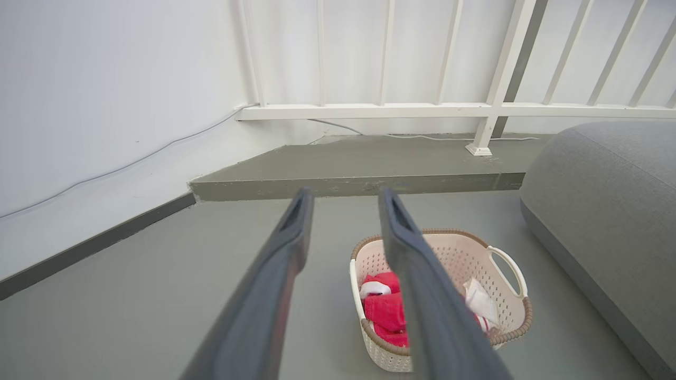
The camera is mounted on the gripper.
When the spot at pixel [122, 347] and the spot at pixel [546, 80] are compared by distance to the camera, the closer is the spot at pixel [122, 347].
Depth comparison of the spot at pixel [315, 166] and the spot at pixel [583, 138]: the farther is the spot at pixel [315, 166].
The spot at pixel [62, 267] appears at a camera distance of 62.2 centimeters.
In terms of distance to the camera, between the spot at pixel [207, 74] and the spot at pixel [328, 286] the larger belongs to the spot at pixel [207, 74].
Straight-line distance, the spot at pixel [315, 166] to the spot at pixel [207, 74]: 41.8 centimeters.
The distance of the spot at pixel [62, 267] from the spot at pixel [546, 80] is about 173.2 centimeters.
